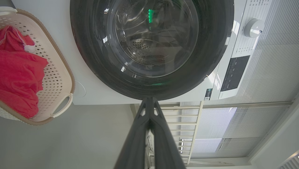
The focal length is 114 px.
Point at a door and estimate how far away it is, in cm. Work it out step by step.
Location: (93, 58)
Opposite edges: (79, 50), (224, 50)
Apparent size = 224 − 79 = 145 px
Physical size ≈ 45.8 cm
Distance from the camera = focal length × physical size / apparent size = 114 × 45.8 / 145 = 36.0 cm
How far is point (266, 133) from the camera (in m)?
1.710
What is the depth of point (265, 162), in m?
1.789
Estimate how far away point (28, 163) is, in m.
0.360
